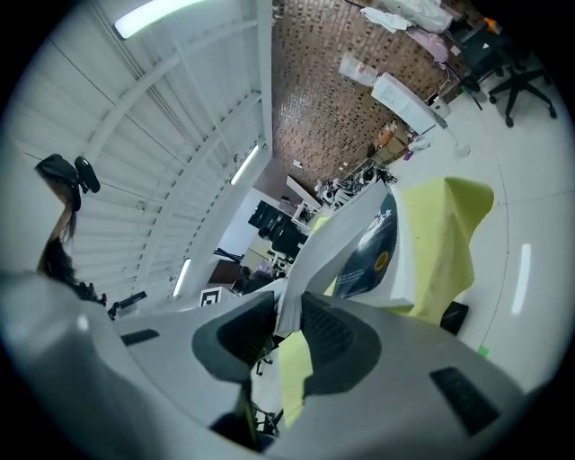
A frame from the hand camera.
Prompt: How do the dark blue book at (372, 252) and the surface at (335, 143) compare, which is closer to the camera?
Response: dark blue book at (372, 252)

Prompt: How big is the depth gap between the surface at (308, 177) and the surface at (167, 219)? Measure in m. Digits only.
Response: 2.57

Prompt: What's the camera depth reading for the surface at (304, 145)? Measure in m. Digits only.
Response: 3.21

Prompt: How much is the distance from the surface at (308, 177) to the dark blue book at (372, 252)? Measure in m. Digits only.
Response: 4.73

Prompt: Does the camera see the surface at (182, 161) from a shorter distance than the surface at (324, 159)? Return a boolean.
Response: true

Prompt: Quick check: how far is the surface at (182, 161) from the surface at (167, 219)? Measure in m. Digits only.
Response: 1.07

